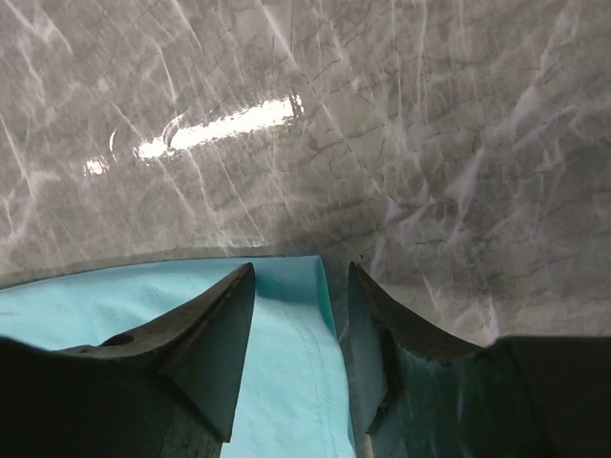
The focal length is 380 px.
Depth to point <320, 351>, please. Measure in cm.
I'd estimate 17 cm.
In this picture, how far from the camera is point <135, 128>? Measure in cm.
Somewhere near 15 cm.
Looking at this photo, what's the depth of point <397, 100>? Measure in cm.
It's roughly 12 cm from the lens.
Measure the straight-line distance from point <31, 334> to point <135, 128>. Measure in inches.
Looks like 6 in.
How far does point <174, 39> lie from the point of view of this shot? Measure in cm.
About 14 cm from the camera.
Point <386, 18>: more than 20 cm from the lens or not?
No.
